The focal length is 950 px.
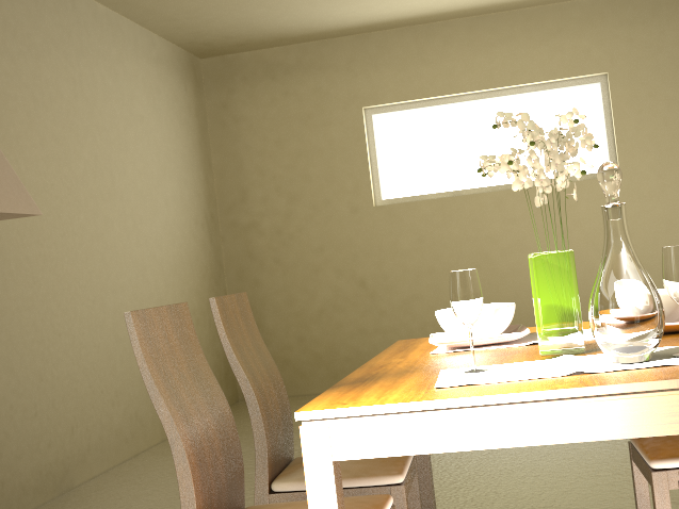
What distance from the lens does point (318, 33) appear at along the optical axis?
7.80 m

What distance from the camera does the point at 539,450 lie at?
4.86m

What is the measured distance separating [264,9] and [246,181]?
1.74 meters

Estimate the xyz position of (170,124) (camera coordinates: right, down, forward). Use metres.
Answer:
(-1.31, -1.01, 7.36)

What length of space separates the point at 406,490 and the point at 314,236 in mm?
5452

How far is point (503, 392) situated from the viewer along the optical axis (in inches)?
70.8

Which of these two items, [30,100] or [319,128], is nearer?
[30,100]

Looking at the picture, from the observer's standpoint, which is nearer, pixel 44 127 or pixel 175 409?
pixel 175 409

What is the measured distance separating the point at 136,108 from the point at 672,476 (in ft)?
17.0

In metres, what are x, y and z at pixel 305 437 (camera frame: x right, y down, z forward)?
(-0.07, 0.36, 1.86)

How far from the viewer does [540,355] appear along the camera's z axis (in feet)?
7.51

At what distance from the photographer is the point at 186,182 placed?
298 inches

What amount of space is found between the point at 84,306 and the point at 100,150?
42.2 inches

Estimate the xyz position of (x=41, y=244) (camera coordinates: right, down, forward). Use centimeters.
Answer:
(-165, -6, 527)

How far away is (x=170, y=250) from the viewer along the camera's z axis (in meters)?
7.08

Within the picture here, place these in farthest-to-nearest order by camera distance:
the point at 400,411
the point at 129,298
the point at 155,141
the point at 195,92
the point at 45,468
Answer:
1. the point at 195,92
2. the point at 155,141
3. the point at 129,298
4. the point at 45,468
5. the point at 400,411

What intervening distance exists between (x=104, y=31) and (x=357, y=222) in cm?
265

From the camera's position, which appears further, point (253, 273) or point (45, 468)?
point (253, 273)

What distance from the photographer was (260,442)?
2717 mm

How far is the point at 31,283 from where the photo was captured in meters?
5.13

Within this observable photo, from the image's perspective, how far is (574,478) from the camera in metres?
4.21

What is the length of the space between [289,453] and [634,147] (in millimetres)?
5379

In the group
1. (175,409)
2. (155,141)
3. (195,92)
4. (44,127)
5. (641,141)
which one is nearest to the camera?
(175,409)
